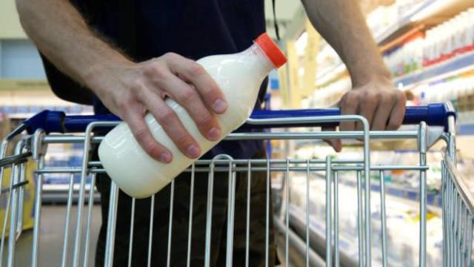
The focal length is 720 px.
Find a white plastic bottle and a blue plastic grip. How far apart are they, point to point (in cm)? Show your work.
White plastic bottle: at (238, 110), depth ≈ 74.6 cm
Blue plastic grip: at (82, 123), depth ≈ 94.4 cm
Gap across the image ≈ 20.4 cm
Depth gap = 94.4 - 74.6 = 19.8 cm
Distance = √(gap across the image² + depth gap²) = √(20.4² + 19.8²) = 28.4 cm
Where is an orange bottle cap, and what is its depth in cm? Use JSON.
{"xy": [271, 50], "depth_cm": 74.7}
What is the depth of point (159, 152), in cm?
73.7
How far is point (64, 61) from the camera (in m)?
0.858
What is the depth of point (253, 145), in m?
1.180
